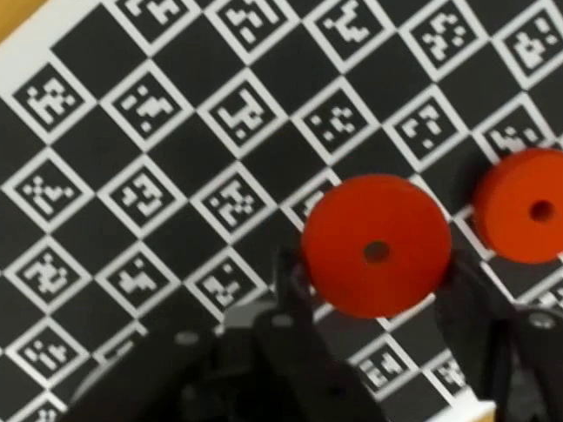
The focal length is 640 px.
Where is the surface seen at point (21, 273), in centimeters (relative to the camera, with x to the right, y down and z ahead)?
(-8.2, 2.0, 19.8)

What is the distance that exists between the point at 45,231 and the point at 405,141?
114 mm

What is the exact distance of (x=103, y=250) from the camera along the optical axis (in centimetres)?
19.9

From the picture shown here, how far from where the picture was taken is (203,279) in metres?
0.205

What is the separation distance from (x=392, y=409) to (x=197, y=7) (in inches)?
5.98

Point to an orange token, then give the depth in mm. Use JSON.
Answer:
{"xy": [377, 212], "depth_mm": 158}

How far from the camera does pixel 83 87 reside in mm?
182

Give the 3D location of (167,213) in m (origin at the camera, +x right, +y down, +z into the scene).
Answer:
(-0.035, 0.001, 0.197)

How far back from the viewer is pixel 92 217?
195 mm

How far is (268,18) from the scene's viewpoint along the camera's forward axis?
0.181 m

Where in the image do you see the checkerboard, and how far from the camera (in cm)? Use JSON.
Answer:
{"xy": [199, 95], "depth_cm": 18.6}

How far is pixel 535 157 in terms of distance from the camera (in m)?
0.194

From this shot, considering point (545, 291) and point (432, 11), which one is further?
point (545, 291)

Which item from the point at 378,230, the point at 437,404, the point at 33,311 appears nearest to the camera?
the point at 378,230

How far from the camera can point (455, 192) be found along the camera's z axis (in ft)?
0.672

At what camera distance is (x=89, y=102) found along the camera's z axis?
0.602ft

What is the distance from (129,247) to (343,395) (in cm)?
11.9

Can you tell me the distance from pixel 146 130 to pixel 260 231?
1.86 inches

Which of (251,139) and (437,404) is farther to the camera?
(437,404)
